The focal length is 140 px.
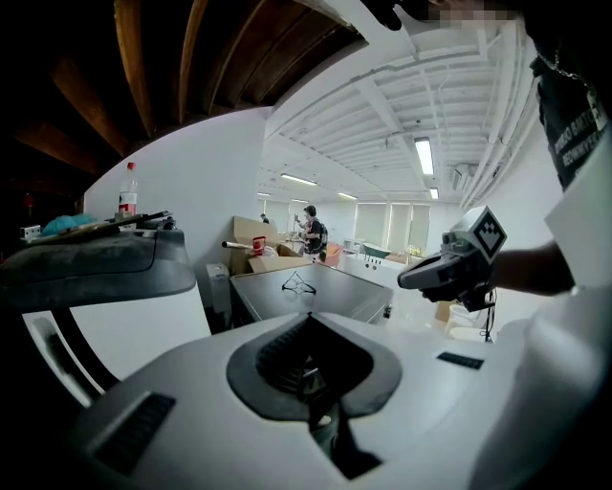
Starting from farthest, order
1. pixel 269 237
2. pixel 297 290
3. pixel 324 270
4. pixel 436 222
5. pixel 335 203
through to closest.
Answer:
1. pixel 335 203
2. pixel 436 222
3. pixel 269 237
4. pixel 324 270
5. pixel 297 290

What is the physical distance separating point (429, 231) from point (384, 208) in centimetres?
211.5

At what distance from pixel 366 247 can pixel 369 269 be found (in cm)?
280.0

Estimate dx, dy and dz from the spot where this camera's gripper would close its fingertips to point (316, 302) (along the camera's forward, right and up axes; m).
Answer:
(0.395, 0.029, -0.162)

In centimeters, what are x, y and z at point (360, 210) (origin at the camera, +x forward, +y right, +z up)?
(641.4, 252.5, 160.6)

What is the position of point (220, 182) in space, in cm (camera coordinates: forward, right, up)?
(127.5, -87.0, 63.1)

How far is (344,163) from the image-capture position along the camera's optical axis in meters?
3.22

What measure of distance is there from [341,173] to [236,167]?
3.33 meters

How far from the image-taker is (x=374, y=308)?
47.1 cm

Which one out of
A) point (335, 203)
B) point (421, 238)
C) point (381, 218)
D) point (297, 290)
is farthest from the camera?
point (335, 203)

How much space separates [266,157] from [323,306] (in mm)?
3731

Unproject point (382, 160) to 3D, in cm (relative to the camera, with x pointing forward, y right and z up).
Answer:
(268.8, 166.6, 184.6)

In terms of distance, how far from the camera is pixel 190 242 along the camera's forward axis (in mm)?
1192

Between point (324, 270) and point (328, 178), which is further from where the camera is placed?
point (328, 178)

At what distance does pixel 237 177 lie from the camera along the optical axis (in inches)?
54.93

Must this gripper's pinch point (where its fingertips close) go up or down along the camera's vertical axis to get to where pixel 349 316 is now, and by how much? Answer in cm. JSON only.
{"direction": "down", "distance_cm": 18.0}

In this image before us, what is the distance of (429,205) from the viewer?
455.6 centimetres

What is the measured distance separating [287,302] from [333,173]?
4.29 meters

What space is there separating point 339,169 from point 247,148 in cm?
291.7

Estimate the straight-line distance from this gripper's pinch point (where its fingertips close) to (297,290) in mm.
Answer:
497

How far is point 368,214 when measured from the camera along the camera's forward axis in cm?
622.9

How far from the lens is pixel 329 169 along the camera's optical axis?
12.242 feet

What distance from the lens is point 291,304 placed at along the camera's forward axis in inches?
18.78

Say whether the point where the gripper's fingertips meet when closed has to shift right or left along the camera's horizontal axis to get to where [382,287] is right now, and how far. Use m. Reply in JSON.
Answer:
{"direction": "right", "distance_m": 0.378}

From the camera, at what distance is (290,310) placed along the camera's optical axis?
1.448 feet

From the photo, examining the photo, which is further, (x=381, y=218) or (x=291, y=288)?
(x=381, y=218)

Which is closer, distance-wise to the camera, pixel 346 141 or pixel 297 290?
pixel 297 290
